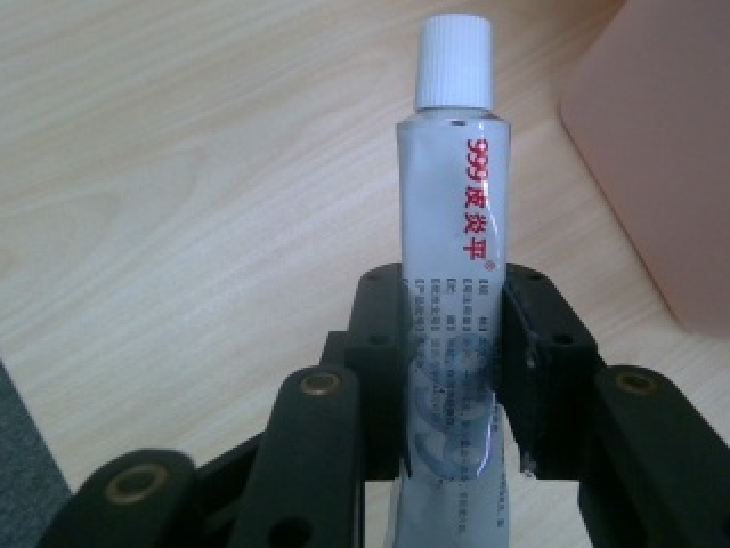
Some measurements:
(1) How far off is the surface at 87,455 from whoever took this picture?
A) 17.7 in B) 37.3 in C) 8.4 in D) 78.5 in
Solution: C
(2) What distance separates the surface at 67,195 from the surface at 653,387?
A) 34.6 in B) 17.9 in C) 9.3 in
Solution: C
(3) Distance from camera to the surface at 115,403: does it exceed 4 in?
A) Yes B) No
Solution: A
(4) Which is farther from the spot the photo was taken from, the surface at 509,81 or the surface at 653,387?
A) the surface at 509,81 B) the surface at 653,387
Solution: A
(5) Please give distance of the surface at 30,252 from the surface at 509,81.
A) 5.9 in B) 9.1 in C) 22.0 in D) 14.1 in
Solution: B
